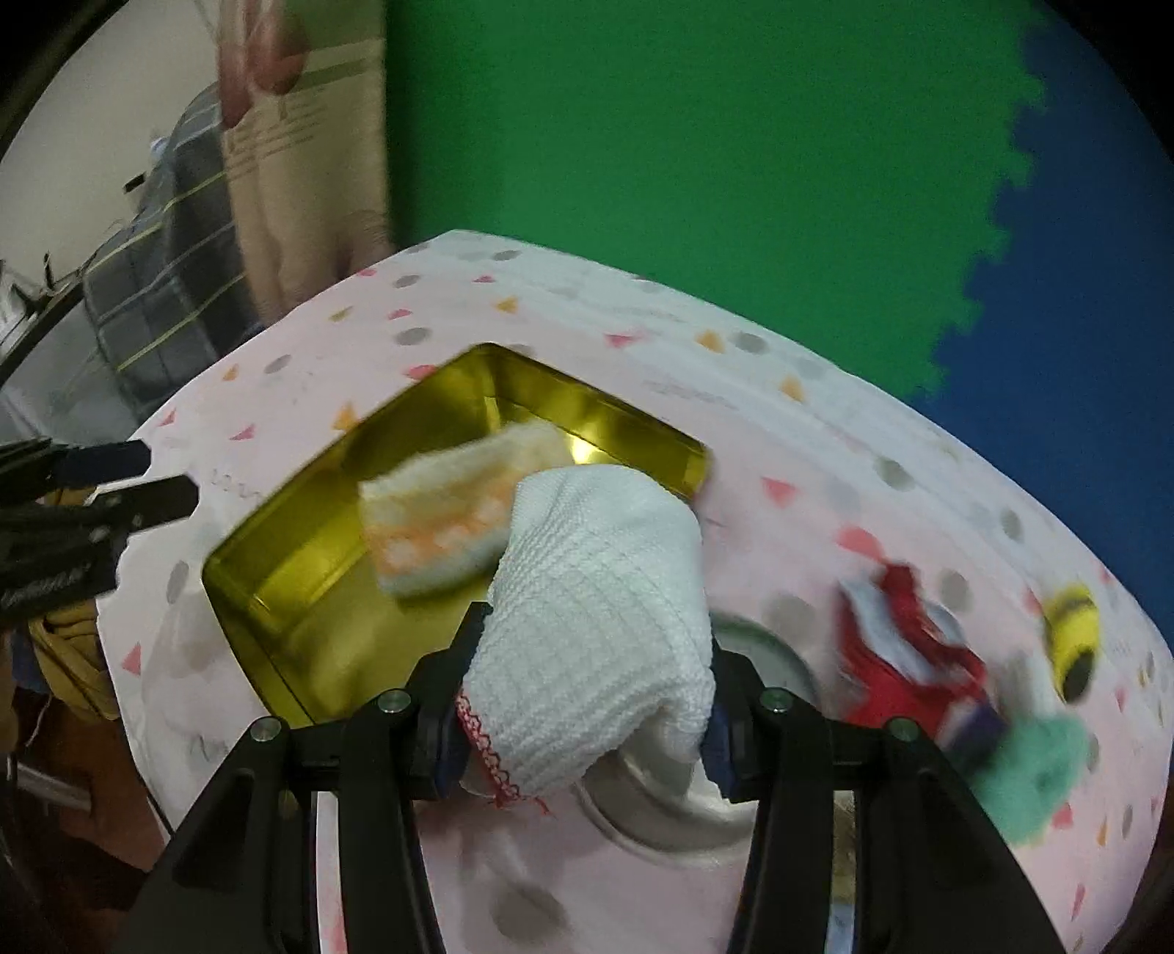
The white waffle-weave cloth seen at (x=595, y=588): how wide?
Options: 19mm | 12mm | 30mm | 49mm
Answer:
49mm
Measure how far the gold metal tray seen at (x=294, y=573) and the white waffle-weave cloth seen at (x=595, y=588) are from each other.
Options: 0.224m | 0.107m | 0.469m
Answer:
0.224m
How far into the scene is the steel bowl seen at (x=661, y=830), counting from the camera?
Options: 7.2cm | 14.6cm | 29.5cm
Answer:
14.6cm
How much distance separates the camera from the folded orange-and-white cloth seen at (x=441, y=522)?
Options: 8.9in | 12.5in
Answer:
8.9in
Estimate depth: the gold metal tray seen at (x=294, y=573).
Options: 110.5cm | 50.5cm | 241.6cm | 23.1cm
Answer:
23.1cm
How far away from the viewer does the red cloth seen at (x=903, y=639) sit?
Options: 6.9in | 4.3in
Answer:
6.9in
